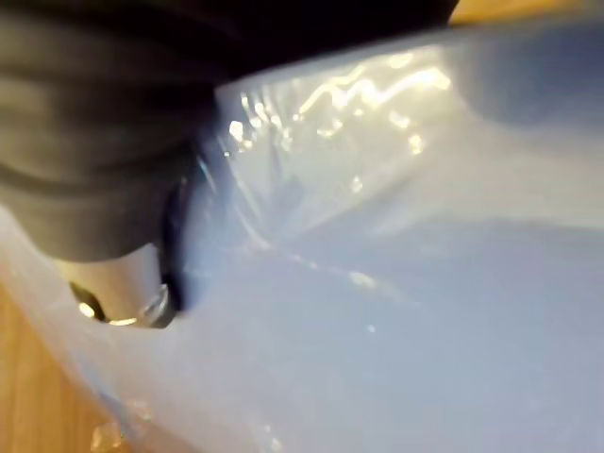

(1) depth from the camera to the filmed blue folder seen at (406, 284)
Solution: 76 mm
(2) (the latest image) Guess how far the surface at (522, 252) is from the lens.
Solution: 63 mm
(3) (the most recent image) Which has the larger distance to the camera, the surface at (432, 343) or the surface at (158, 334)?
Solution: the surface at (158, 334)
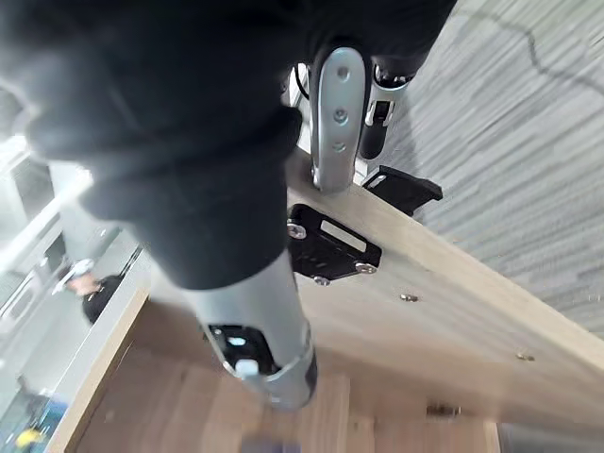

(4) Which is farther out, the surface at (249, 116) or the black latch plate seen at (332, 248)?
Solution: the black latch plate seen at (332, 248)
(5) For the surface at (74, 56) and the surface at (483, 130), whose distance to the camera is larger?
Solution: the surface at (483, 130)
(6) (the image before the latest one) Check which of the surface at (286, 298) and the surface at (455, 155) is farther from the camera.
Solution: the surface at (286, 298)
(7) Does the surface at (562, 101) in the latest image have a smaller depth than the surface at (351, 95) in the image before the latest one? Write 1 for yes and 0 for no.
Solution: 0
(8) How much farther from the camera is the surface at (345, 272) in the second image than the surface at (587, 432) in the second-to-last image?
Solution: 76 mm
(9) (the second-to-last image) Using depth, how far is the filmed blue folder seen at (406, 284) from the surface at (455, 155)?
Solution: 34 mm
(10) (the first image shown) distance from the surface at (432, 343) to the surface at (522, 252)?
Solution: 33 mm
